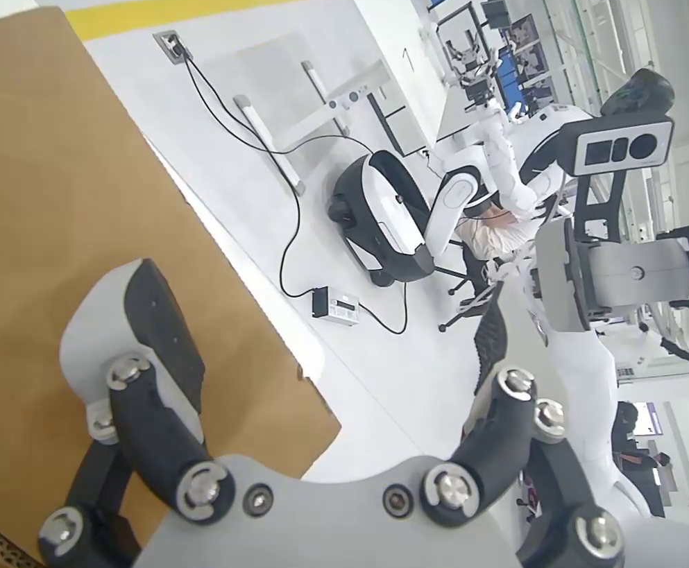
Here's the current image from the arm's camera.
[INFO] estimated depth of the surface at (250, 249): 125 centimeters
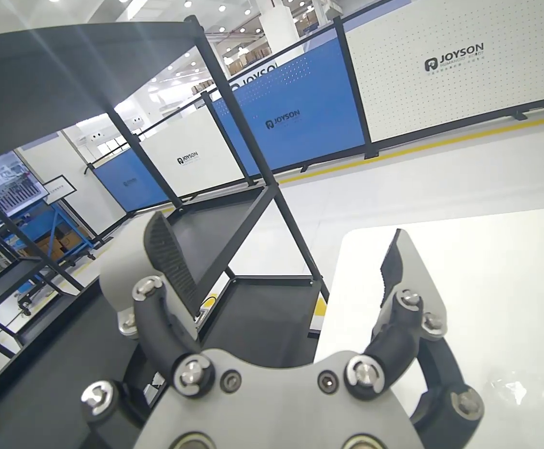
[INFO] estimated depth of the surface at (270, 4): 317 centimeters
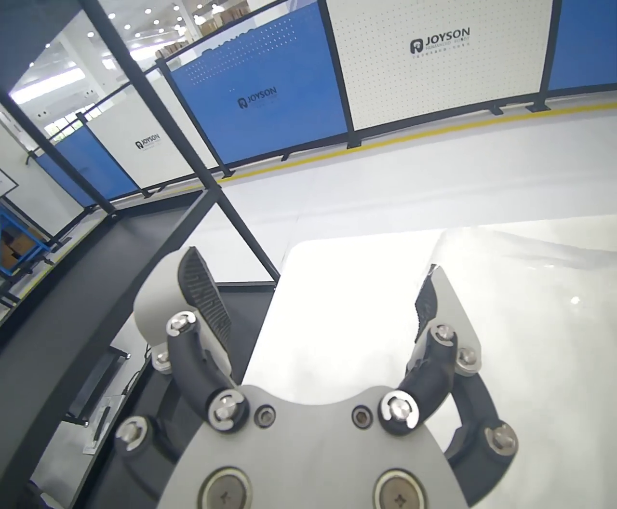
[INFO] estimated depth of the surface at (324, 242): 41 centimeters
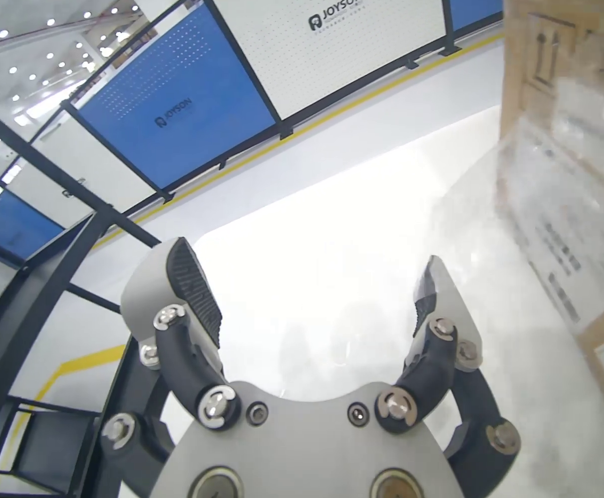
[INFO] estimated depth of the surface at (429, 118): 141 centimeters
